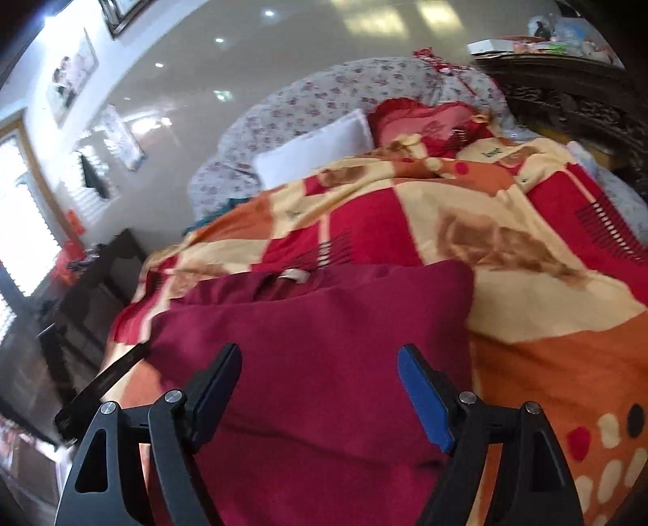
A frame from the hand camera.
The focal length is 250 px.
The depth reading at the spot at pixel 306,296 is 0.239m.
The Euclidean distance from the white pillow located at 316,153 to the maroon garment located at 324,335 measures 0.638m.
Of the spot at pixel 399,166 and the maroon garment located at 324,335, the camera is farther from the spot at pixel 399,166.
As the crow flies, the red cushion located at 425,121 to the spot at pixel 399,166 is 0.372m.
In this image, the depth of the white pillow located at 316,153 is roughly 0.682m.
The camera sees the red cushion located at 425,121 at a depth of 0.592m.
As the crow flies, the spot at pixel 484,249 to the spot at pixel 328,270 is 0.194m.
